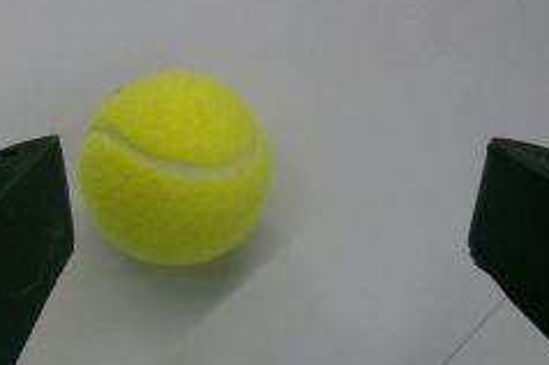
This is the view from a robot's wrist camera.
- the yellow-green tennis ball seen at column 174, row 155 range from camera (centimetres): 15
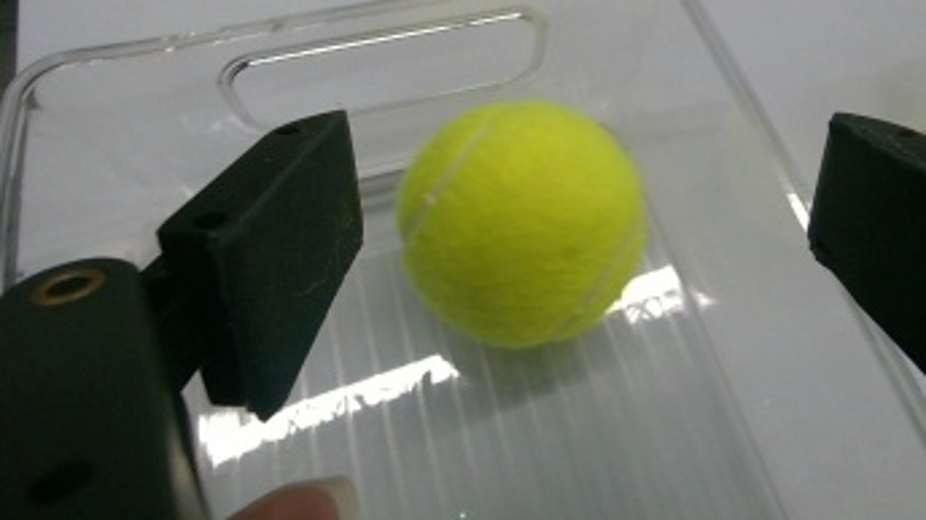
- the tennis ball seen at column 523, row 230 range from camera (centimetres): 13
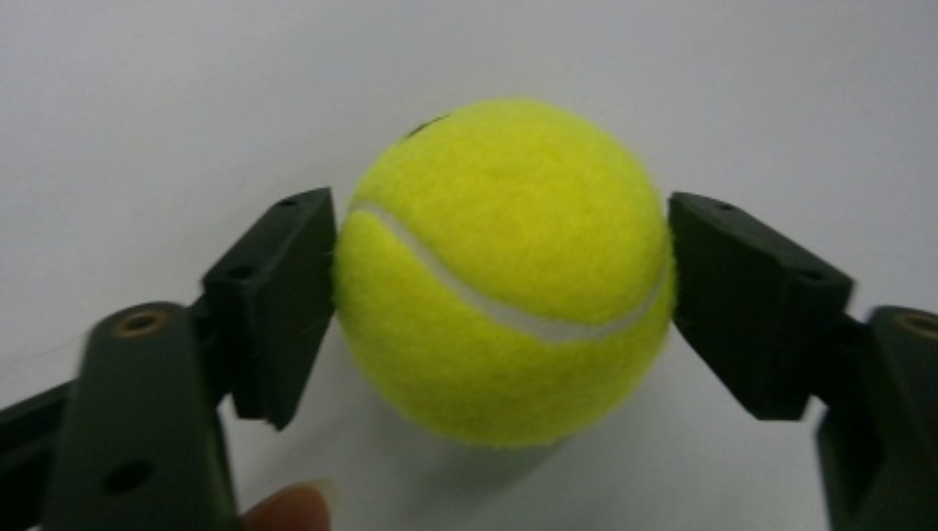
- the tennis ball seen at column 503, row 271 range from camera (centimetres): 8
